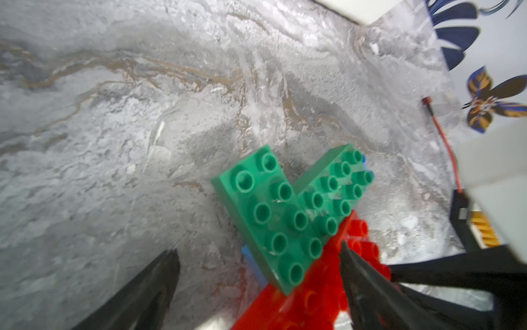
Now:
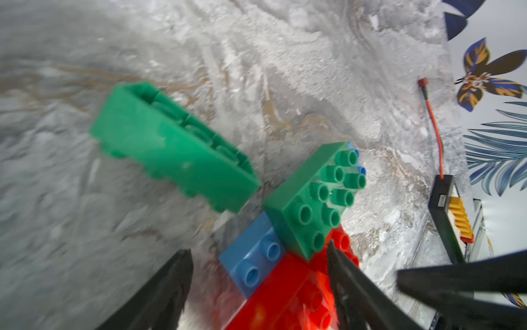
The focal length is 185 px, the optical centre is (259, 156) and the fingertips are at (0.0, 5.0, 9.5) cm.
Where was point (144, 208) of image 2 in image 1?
[192, 164]
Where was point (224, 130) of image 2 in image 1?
[253, 115]
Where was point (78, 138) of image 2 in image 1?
[153, 105]
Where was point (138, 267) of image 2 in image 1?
[183, 211]
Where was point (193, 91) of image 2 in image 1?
[231, 84]
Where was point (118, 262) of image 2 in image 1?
[170, 203]
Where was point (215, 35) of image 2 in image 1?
[248, 47]
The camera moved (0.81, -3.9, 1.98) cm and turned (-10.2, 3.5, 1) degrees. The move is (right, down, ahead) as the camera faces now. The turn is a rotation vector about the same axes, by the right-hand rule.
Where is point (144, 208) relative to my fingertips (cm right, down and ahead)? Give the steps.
Match in image 1: (192, 164)
Lens distortion: small
With the camera's turn undone = (192, 164) rotated by (10.2, -3.5, -1) degrees = (178, 132)
Shift in y = 132 − 208 = -76 px
Pixels from centre = 132 − 156 = -24 px
Depth = (focal length × move down − pixels from centre × move ahead) / shift = (185 × (-3.9) − (-24) × 1.98) / (-76) = (-721.5 − (-47.52)) / (-76) = -673.98 / (-76) = 8.9 cm
Right of the camera ≈ -5.5 cm
Down from the camera ≈ 2.3 cm
Offset = (right, down, depth) − fingertips = (-5.5, 2.3, 8.9) − (0.0, 5.0, 9.5) = (-5.5, -2.7, -0.6) cm
Between the fingers? no
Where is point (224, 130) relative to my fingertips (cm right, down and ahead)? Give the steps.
Match in image 1: (253, 115)
Lens distortion: small
With the camera's turn undone = (253, 115) rotated by (10.2, -3.5, -1) degrees = (240, 79)
Shift in y = 79 − 130 = -51 px
Pixels from centre = 79 − 156 = -77 px
Depth = (focal length × move down − pixels from centre × move ahead) / shift = (185 × (-3.9) − (-77) × 1.98) / (-51) = (-721.5 − (-152.46)) / (-51) = -569.04 / (-51) = 11.2 cm
Right of the camera = (x − centre x) × depth / focal length = (224 − 259) × 11.2 / 185 = -2.1 cm
Down from the camera = (y − centre y) × depth / focal length = (130 − 156) × 11.2 / 185 = -1.6 cm
Offset = (right, down, depth) − fingertips = (-2.1, -1.6, 11.2) − (0.0, 5.0, 9.5) = (-2.1, -6.6, 1.7) cm
Between the fingers? no
